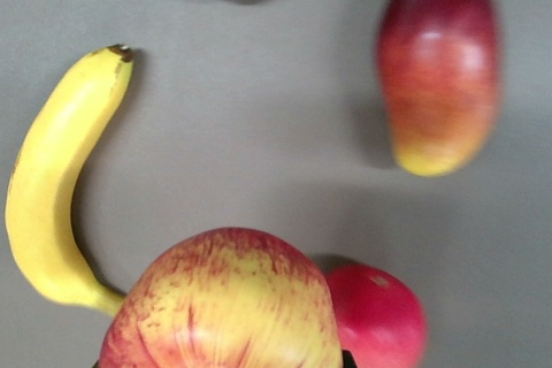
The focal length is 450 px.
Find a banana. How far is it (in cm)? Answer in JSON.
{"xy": [63, 133], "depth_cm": 27.8}
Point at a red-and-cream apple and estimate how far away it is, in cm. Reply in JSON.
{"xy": [381, 316], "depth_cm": 26.9}
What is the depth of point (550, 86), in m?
0.283
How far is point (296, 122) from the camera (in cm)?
30.1
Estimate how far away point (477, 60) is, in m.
0.232
